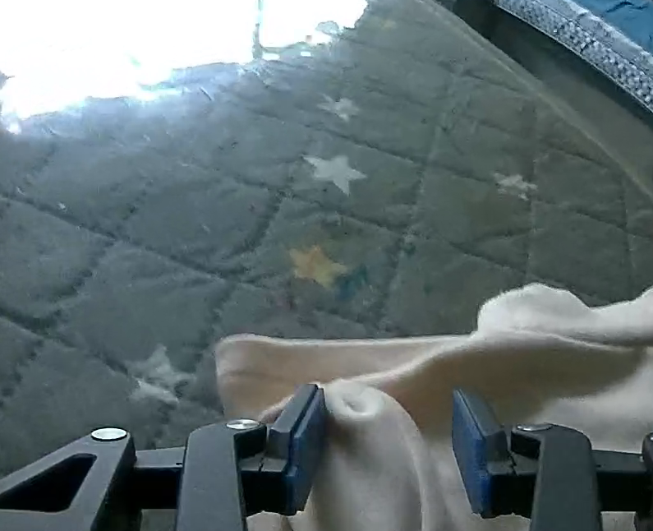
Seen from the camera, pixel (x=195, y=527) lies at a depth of 7.4 centimetres.
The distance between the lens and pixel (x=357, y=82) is 34.4 centimetres.
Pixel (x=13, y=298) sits 21.3 centimetres from the camera.
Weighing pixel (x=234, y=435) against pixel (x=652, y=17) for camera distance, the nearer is pixel (x=234, y=435).
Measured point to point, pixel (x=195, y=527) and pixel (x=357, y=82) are 30.6 centimetres apart.
